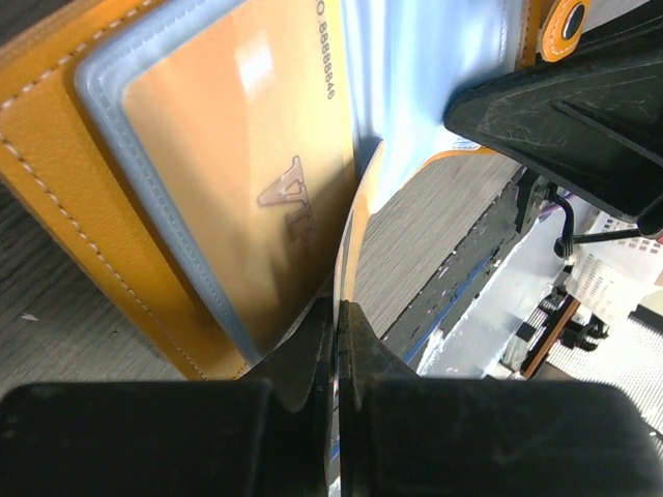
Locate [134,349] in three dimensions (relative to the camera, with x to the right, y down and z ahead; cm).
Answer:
(-5.0, 2.6, 11.4)

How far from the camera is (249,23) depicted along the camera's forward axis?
2.98 inches

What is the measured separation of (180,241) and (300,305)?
56 mm

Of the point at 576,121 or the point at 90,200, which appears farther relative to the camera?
the point at 576,121

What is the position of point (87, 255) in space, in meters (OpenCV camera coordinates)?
(-0.039, 0.001, 0.072)

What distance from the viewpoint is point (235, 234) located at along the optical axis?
9.5 centimetres

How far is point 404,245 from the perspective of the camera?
0.702ft

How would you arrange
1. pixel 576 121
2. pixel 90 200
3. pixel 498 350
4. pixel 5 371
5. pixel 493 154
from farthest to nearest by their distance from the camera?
pixel 498 350
pixel 493 154
pixel 576 121
pixel 5 371
pixel 90 200

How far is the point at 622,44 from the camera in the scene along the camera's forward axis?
138mm

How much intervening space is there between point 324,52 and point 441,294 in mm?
231

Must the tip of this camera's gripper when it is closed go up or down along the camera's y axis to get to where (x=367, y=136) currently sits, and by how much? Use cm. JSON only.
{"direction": "up", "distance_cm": 5.0}

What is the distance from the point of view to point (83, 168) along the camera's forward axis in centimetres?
6.5

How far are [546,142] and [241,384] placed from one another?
0.161m

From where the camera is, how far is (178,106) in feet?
0.231

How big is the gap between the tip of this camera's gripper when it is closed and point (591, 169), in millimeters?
109

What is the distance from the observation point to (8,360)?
0.089m

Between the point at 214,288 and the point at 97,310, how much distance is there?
0.027 m

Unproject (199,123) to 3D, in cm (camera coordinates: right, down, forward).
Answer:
(-2.2, -2.1, 7.5)

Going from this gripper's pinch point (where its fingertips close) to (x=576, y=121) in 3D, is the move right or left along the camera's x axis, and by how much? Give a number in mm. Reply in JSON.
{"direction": "right", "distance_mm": 85}

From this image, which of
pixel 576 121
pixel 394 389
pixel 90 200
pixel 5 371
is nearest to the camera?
pixel 394 389

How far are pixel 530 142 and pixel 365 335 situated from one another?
0.348 feet

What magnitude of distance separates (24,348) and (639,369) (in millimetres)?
4025

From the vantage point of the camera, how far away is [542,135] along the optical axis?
0.160m

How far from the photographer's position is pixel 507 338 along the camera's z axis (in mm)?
687

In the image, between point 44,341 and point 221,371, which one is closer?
point 44,341

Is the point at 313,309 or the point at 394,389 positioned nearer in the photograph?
the point at 394,389

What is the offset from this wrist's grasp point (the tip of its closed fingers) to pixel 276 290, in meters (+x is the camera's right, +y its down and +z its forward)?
(-0.014, -0.008, -0.031)
